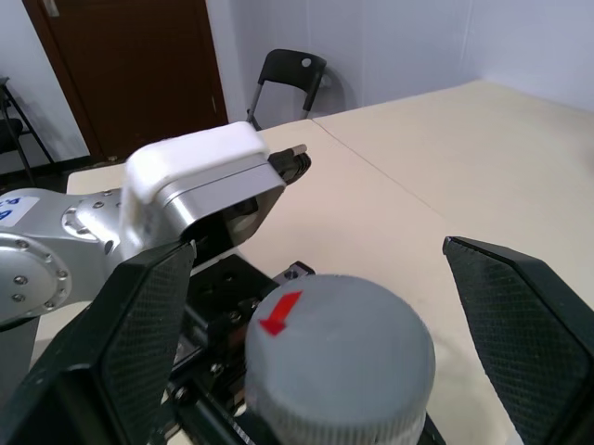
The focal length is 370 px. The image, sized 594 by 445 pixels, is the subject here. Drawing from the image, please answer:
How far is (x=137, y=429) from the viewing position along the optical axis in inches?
2.49

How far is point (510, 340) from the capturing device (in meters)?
0.07

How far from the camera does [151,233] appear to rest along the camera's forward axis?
0.12 meters

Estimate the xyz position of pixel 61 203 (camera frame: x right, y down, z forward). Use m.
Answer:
(-0.122, -0.008, 0.193)

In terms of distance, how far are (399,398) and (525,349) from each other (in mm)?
29

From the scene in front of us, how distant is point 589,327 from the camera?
59mm

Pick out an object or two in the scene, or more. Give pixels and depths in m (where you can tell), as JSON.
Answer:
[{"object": "black chair", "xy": [290, 78]}, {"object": "lid", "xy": [339, 346], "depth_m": 0.089}, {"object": "brown door", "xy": [131, 65]}]

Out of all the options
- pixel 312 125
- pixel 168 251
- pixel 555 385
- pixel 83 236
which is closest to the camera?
pixel 555 385

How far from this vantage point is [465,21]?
2.596 feet

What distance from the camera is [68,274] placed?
187 mm

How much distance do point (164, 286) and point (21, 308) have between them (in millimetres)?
156

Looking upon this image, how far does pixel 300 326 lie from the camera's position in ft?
0.31

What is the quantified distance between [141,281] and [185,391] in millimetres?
74

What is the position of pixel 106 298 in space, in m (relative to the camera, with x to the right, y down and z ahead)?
(-0.034, 0.014, 0.066)

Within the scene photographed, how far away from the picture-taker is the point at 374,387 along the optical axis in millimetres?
82

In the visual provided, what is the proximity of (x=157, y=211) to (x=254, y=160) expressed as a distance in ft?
0.11

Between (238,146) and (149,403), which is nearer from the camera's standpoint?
(149,403)

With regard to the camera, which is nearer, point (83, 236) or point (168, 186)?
point (168, 186)
